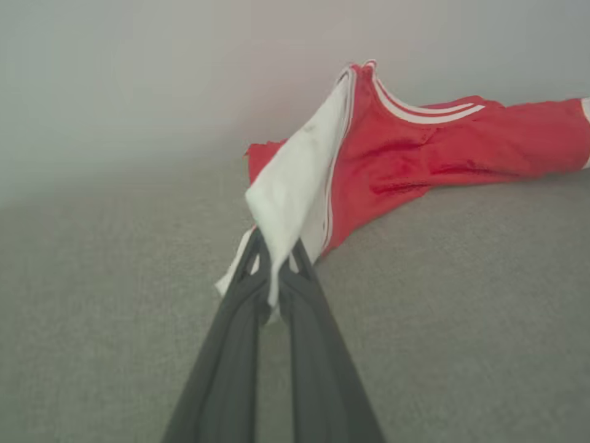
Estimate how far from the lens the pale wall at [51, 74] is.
340 millimeters

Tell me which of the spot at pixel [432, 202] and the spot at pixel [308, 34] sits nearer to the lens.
the spot at pixel [432, 202]

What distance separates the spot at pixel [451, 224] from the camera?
255 millimeters

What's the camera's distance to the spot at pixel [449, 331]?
193 millimeters

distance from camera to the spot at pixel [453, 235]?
246 millimeters

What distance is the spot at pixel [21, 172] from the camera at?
423 millimeters

